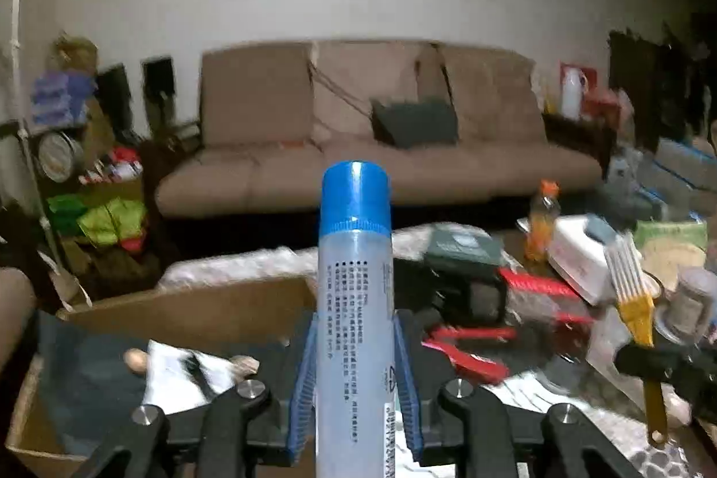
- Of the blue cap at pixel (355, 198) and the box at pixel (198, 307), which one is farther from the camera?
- The box
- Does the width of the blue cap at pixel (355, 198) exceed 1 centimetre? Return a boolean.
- True
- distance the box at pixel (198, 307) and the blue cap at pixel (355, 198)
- 0.294 metres
